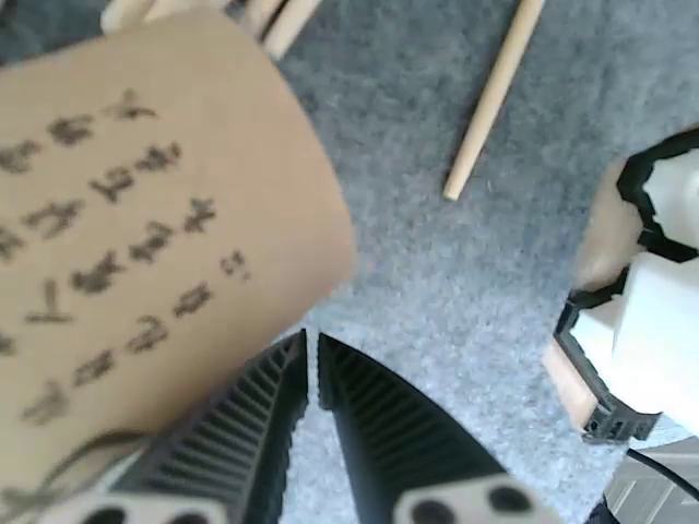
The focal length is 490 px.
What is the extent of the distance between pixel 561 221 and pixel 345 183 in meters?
0.078

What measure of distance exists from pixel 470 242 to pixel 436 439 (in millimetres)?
77

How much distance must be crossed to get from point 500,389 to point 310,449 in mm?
74

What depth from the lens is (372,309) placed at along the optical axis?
149mm

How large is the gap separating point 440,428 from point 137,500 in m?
0.052

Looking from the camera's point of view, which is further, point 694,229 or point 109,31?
point 694,229

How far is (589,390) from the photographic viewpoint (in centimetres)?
20.8

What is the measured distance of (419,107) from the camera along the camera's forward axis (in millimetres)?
129

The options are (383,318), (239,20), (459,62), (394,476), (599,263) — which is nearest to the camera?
(394,476)

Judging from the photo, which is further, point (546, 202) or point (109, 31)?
point (546, 202)

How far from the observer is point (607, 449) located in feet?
0.746

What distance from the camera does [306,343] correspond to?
0.123 m

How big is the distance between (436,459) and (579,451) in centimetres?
17.0

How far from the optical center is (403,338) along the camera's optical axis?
0.518 ft

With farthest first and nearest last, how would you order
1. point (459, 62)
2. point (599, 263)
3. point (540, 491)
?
point (540, 491), point (599, 263), point (459, 62)

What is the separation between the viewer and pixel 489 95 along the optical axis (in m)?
0.132

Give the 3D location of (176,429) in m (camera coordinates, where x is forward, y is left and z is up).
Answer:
(0.087, 0.030, -0.029)

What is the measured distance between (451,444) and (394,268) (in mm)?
67

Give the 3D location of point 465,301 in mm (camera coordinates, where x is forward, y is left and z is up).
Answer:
(161, -39, -13)

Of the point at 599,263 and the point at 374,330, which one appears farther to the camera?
the point at 599,263

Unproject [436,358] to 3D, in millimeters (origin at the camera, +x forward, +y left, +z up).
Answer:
(167, -30, -32)

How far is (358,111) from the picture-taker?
12.4 centimetres

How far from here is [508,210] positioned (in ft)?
0.501
